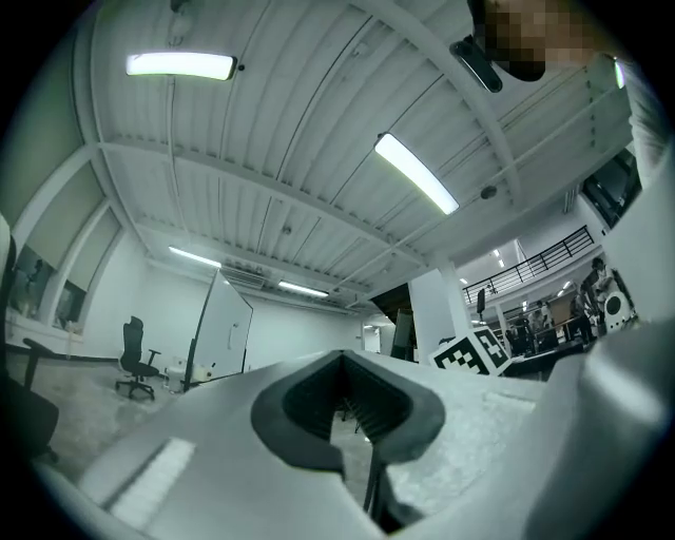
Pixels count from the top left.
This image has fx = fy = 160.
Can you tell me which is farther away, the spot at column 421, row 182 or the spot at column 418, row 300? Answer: the spot at column 418, row 300
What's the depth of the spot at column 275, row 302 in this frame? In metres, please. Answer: 4.08 metres
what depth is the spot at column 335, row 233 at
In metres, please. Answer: 2.43 metres
